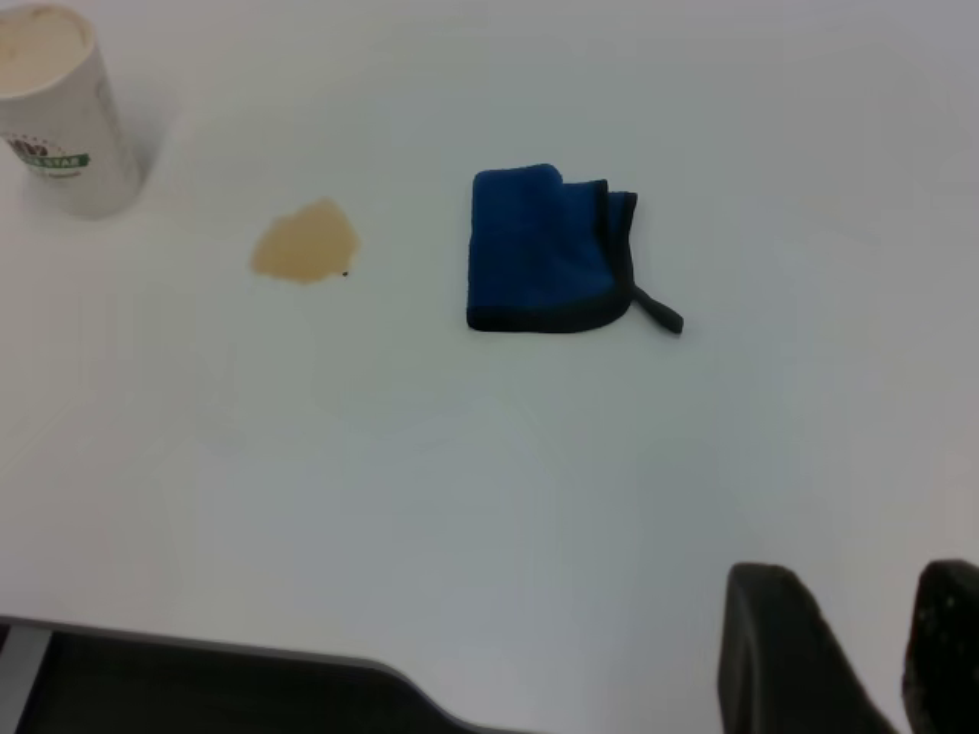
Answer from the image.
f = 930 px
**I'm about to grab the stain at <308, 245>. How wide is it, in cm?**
Approximately 6.9 centimetres

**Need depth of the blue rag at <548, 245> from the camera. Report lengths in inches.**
Approximately 23.3 inches

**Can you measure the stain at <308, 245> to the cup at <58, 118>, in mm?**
Approximately 162 millimetres

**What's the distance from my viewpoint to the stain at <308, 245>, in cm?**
Approximately 61.4 centimetres

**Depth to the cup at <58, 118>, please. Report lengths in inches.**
Approximately 21.7 inches

